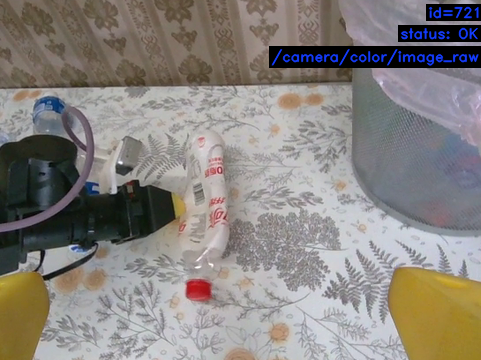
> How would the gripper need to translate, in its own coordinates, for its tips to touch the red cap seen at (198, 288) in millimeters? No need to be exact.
left: 18 / down: 228 / forward: 218
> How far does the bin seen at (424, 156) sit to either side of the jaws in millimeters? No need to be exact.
right: 196
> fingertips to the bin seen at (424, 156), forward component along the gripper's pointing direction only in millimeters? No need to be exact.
217
